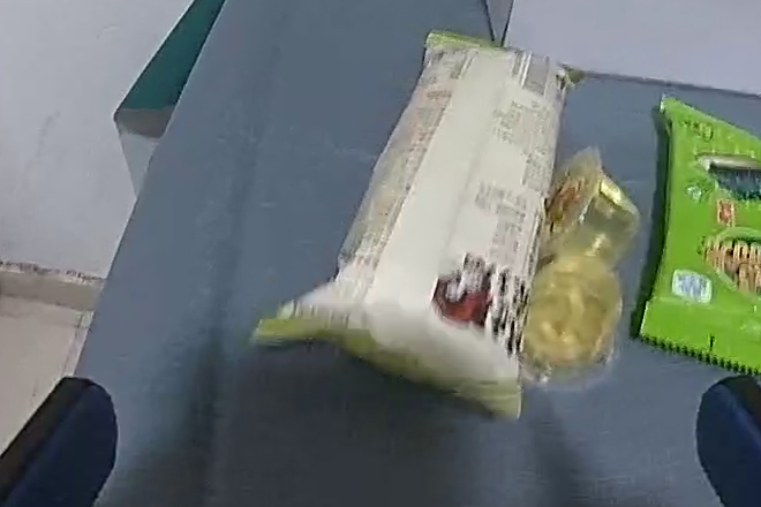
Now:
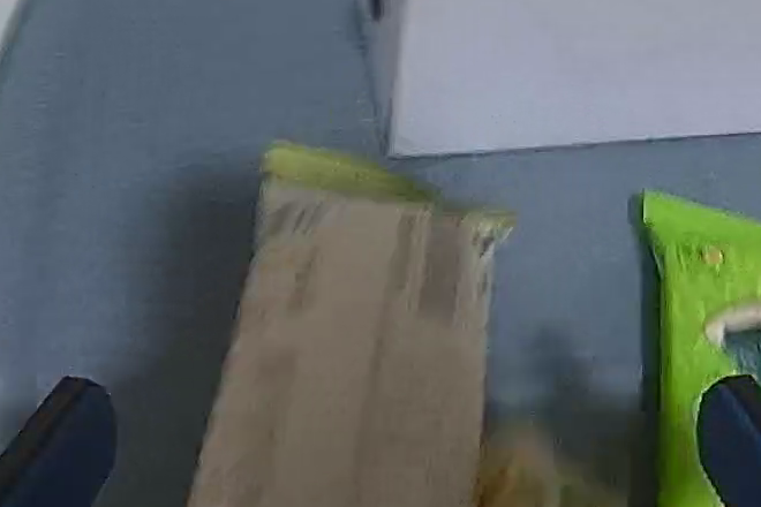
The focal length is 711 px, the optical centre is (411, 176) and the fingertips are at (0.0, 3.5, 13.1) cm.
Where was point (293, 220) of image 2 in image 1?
[448, 54]
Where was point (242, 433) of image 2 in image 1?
[417, 119]
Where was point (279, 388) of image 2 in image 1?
[441, 103]
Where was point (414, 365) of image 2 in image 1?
[519, 107]
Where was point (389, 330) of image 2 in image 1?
[505, 91]
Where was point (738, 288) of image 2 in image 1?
[721, 147]
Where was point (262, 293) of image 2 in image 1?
[431, 75]
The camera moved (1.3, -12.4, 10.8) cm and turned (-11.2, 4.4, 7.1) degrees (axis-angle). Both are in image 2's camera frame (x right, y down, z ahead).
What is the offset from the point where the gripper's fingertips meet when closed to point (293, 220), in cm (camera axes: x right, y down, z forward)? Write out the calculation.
Match in image 1: (448, 54)
Lens distortion: small
Corrected for the turn = (448, 54) rotated by (11.2, -4.4, -7.1) degrees = (369, -96)
Parallax in y = -96 - 220 = -316 px
Pixels from centre = -96 - 176 = -272 px
Depth = (focal length * move down - pixels from centre * move ahead) / parallax = (711 * (-12.4) - (-272) * 10.8) / (-316) = (-8816.4 - (-2937.6)) / (-316) = -5878.8 / (-316) = 18.6 cm
Right of the camera = (x - centre x) * depth / focal length = (293 - 411) * 18.6 / 711 = -3.1 cm
Down from the camera = (y - centre y) * depth / focal length = (220 - 176) * 18.6 / 711 = 1.2 cm
Offset = (right, down, depth) - fingertips = (-3.1, 1.2, 18.6) - (0.0, 3.5, 13.1) = (-3.1, -2.3, 5.5) cm
Would closing now pinch that exact spot? no
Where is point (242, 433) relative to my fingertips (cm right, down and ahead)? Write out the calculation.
Match in image 1: (417, 119)
Lens distortion: noticeable, but triangulation still works here
Corrected for the turn = (417, 119) rotated by (11.2, -4.4, -7.1) degrees = (345, -22)
Parallax in y = -22 - 433 = -455 px
Pixels from centre = -22 - 176 = -198 px
Depth = (focal length * move down - pixels from centre * move ahead) / parallax = (711 * (-12.4) - (-198) * 10.8) / (-455) = (-8816.4 - (-2138.4)) / (-455) = -6678 / (-455) = 14.7 cm
Right of the camera ≈ -3.7 cm
Down from the camera ≈ 5.7 cm
Offset = (right, down, depth) - fingertips = (-3.7, 5.7, 14.7) - (0.0, 3.5, 13.1) = (-3.7, 2.2, 1.6) cm
Would closing now pinch that exact spot? no
